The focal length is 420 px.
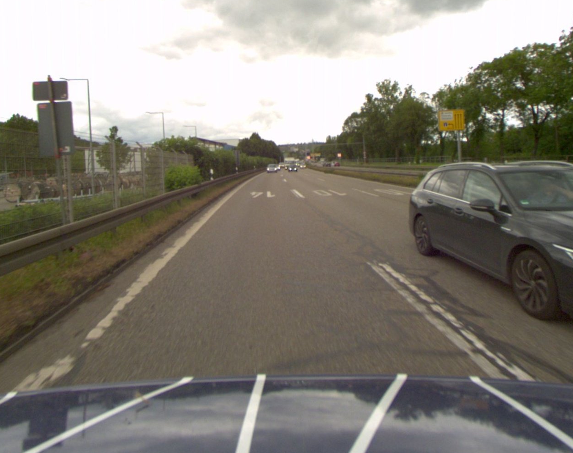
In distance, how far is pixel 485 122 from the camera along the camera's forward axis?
58630mm

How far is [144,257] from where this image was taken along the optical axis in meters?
7.24

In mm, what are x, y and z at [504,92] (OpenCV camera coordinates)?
(23745, -14703, 45391)

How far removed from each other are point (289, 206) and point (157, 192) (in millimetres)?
4735

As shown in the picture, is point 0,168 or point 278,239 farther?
point 278,239

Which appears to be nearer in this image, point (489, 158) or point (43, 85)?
point (43, 85)

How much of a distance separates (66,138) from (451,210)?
606cm

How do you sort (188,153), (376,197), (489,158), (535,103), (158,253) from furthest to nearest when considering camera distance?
1. (489,158)
2. (535,103)
3. (188,153)
4. (376,197)
5. (158,253)

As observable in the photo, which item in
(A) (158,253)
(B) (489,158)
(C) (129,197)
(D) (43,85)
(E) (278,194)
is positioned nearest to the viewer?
(D) (43,85)

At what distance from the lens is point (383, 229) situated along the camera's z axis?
1000 cm

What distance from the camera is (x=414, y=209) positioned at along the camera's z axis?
22.3 ft

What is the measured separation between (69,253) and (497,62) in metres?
55.0

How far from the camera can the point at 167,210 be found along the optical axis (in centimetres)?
1181

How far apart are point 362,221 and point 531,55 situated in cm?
4473

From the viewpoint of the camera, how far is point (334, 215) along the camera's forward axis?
12653mm

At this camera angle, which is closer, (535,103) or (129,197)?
(129,197)

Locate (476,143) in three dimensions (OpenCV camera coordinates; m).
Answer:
(27.11, -12.16, 60.50)

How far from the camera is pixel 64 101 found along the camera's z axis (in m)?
6.48

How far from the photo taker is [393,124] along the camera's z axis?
69.4 m

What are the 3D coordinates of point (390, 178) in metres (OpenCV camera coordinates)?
(7.41, -3.56, 30.16)

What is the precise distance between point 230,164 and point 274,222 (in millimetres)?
24476

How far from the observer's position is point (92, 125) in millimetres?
28164

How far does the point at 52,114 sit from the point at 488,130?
2437 inches
